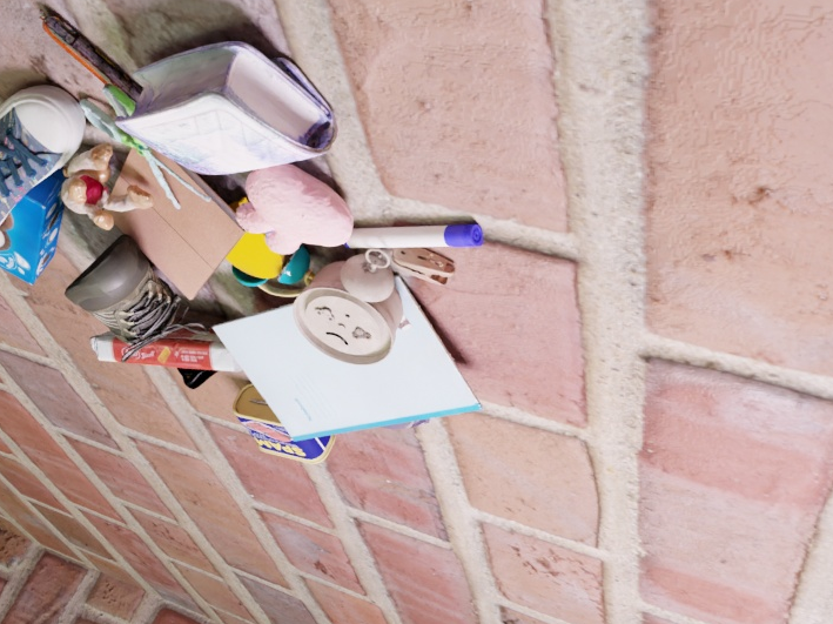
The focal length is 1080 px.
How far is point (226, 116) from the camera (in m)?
0.87
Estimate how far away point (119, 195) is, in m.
1.07
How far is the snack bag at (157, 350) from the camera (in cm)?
133.6
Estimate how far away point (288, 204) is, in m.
0.96
